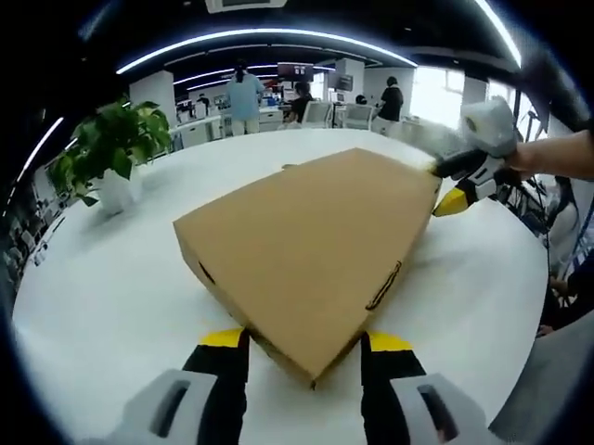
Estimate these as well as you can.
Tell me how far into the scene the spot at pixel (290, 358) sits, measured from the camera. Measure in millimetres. ~65 mm
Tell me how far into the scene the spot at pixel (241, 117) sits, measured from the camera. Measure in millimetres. ~2107 mm
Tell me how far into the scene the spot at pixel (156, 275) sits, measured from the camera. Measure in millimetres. ~204 mm
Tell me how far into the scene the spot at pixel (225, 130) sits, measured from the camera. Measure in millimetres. ~2343 mm
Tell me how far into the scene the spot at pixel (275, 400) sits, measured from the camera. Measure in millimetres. ~116 mm
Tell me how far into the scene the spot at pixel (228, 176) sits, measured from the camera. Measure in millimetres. ~432 mm
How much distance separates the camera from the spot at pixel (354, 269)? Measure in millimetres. ~97 mm
